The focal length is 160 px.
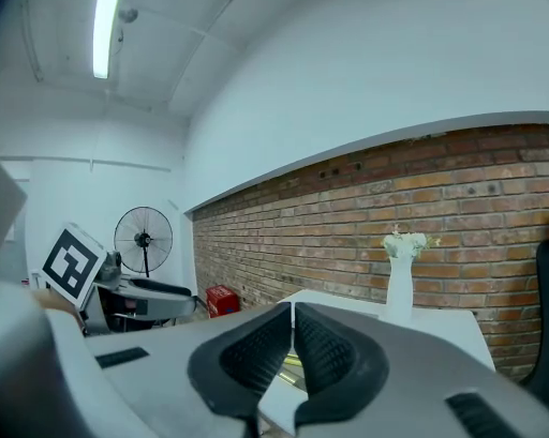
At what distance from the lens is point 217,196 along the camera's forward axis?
1.414 m

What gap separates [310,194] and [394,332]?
816 millimetres

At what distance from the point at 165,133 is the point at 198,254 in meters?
2.016

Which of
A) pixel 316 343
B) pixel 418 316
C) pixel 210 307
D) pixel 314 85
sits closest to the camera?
pixel 316 343

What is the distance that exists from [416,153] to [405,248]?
15.47 inches

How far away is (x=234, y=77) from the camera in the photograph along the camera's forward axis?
4.341 feet

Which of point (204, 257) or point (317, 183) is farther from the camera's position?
point (204, 257)

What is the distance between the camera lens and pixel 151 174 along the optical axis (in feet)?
7.051

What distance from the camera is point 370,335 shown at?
5.7cm

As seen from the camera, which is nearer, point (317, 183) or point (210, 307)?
point (317, 183)

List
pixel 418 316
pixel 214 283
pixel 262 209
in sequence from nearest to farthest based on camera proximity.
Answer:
pixel 418 316 → pixel 262 209 → pixel 214 283

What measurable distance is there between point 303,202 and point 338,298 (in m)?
0.520

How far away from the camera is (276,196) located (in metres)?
1.032

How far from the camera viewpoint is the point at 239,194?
4.476 feet

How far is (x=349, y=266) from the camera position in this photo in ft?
2.196

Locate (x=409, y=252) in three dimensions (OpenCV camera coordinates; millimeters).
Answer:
(380, 98, 364)

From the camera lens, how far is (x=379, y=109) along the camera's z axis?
1.453 ft

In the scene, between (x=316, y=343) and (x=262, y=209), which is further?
(x=262, y=209)

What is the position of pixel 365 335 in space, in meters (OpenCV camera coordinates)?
(0.040, 0.054, 0.058)

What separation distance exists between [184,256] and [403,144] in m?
2.734

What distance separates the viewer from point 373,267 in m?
0.587

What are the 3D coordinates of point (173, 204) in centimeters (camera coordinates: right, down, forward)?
(-155.8, -22.4, 232.3)

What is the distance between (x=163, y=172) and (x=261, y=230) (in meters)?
2.128
